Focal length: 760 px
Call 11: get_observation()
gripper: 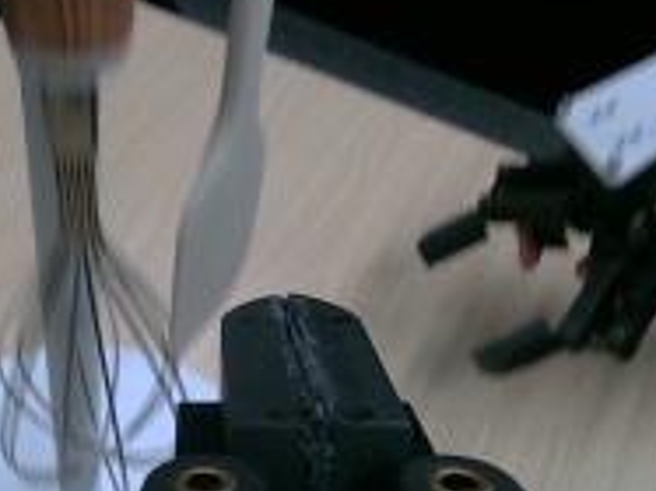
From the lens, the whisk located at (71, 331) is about 24 centimeters away.
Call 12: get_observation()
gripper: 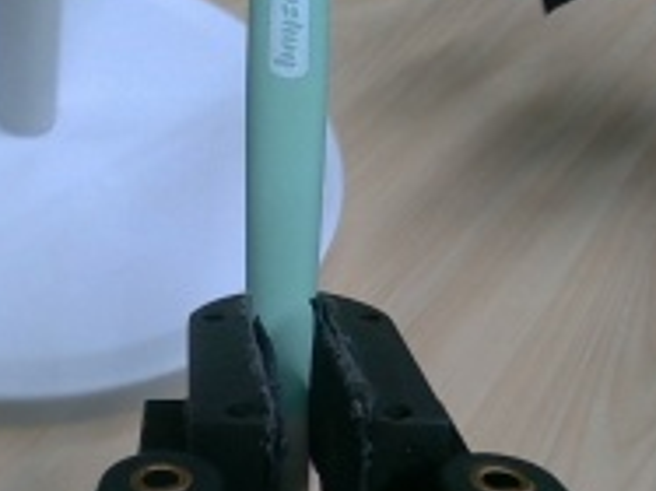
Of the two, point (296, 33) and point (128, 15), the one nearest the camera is point (296, 33).
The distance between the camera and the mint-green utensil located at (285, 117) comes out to 10 centimeters.
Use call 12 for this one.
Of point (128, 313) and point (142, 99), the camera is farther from point (142, 99).
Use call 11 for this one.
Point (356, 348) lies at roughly 10 centimeters from the camera.
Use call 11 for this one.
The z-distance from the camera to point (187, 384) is 42 centimeters.
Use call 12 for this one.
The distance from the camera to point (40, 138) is 23 centimeters.
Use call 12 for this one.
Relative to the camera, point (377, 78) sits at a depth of 33 centimeters.
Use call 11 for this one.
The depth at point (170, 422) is 40 centimeters.
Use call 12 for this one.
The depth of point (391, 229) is 27 centimeters.
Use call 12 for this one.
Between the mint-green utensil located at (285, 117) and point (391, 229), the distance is 17 centimeters.
